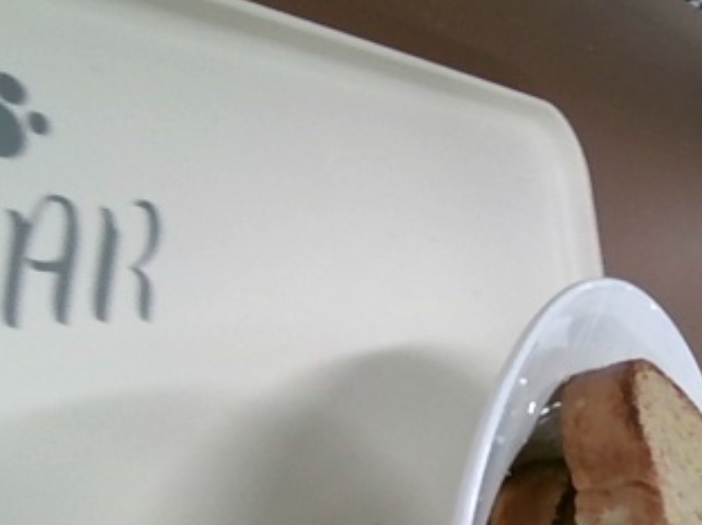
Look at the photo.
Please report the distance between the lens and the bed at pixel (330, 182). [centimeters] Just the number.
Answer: not in this picture
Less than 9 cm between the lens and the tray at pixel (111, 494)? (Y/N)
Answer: N
